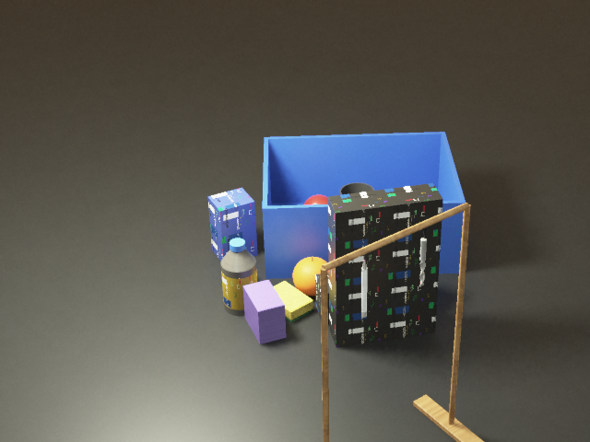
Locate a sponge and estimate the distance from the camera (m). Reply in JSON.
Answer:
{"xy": [294, 301], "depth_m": 2.013}

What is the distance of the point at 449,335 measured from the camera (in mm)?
1959

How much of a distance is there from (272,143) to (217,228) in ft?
0.850

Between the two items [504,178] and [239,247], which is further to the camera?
[504,178]

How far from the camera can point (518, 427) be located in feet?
5.735

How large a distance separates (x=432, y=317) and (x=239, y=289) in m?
0.372

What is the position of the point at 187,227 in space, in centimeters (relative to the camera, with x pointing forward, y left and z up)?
(230.0, 23.8, -1.5)

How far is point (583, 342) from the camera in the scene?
193.2cm

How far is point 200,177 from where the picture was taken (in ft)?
8.162

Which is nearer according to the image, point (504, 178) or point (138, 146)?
point (504, 178)

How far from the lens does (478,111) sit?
274.0 centimetres

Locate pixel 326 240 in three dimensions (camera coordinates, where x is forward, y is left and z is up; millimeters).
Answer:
(2080, -64, -40)

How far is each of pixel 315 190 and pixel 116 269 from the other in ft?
1.607

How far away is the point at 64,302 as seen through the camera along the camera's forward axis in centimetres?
207.9

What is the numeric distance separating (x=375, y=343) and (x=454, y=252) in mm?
283

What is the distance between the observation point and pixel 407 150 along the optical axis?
7.553 feet

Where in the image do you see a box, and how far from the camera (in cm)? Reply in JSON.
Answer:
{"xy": [385, 264], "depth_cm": 185.7}

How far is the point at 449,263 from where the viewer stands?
2.115 m

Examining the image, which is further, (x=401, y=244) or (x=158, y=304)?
(x=158, y=304)
